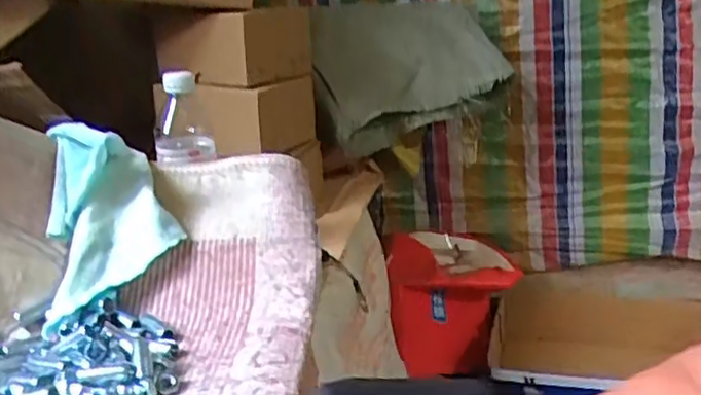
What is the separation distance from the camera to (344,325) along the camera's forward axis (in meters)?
0.735

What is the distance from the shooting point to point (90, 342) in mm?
488

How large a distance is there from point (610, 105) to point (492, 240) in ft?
1.255

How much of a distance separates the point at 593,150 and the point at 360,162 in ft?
1.899

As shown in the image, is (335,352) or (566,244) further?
(566,244)

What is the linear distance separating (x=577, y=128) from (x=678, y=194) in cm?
24.5

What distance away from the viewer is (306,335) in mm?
526

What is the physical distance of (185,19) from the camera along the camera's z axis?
0.864 metres

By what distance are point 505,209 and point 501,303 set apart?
0.243 m

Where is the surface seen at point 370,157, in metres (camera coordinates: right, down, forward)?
(0.034, -0.068, 1.149)

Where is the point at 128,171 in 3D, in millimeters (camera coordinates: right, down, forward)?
(-196, -23, 593)

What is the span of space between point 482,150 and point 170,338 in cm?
94.2

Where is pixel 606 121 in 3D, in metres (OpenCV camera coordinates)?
(0.534, -0.157, 1.400)

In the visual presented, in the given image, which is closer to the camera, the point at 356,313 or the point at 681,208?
the point at 356,313

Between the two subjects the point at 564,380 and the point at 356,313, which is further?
the point at 564,380

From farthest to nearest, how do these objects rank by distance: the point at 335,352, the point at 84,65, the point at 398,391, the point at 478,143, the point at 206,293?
the point at 478,143, the point at 84,65, the point at 335,352, the point at 206,293, the point at 398,391

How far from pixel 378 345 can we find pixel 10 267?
1.455ft

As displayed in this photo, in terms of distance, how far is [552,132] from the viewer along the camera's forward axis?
56.44 inches

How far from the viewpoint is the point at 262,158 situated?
0.626 meters

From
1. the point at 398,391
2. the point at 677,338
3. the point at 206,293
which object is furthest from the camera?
the point at 677,338

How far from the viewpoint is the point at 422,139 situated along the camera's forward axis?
47.66 inches

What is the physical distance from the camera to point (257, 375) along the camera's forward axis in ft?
1.524

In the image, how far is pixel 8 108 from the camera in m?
0.783
